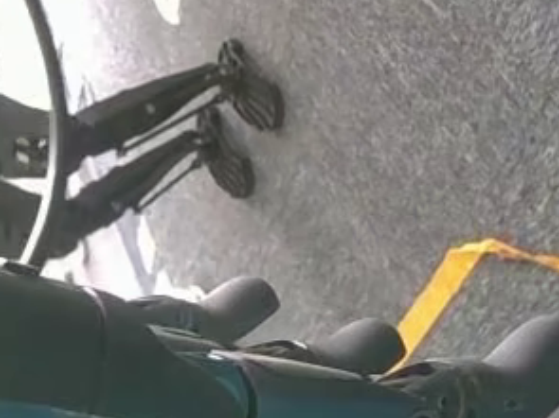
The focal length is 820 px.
Find the distance between the point at (2, 186) and the camera.
1. 0.9 meters 2. 1.5 meters 3. 0.3 meters 4. 0.5 meters
=> 2
Depth to the point at (268, 44), please.
1. 7.7 meters 2. 4.5 meters 3. 2.7 meters 4. 1.6 meters
=> 4
Quick check: how far is the point at (275, 222) from the point at (451, 159)? No need to be exact.
=> 0.6 meters
Is the point at (501, 93) nearer than 0.6 meters to the camera or not?
1. No 2. Yes
=> 1
